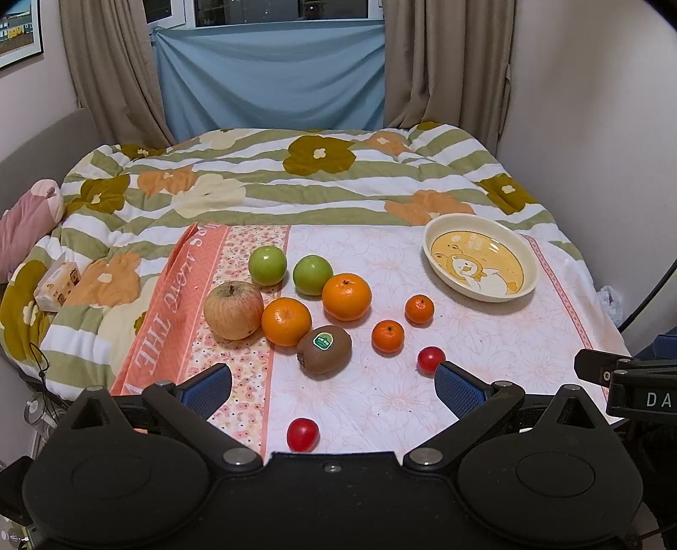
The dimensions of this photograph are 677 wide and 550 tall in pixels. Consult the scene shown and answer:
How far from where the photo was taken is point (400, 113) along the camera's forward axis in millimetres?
1291

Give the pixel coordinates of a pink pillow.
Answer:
(26, 220)

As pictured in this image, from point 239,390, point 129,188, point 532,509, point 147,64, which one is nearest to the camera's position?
point 532,509

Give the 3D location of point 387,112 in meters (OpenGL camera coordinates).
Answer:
(0.261, 0.879, -1.333)

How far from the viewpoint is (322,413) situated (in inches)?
12.46

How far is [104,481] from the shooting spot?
4.2 cm

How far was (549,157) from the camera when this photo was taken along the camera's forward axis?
3.329 ft

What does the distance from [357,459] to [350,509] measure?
0.015 meters

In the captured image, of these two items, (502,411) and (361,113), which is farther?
(361,113)

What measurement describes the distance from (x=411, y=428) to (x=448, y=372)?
8.11 inches

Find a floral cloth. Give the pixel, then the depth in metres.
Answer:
(381, 402), 0.325 metres

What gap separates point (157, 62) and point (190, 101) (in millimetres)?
307

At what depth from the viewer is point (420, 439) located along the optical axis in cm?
29.4

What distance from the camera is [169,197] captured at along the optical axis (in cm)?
93.5

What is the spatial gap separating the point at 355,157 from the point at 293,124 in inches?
27.07

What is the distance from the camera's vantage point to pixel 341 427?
12.01 inches

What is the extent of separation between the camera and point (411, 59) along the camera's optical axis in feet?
3.459

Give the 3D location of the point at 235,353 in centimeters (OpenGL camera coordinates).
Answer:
(-11.8, -7.2, -36.5)

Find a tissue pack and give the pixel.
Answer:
(57, 284)

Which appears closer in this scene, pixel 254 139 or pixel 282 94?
pixel 254 139

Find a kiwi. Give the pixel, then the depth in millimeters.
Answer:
(323, 350), 328 millimeters

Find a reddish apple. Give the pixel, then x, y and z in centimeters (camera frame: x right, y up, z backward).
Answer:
(233, 311), at (-11.0, -1.9, -33.6)

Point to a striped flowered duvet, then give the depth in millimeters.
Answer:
[296,186], 949 millimeters
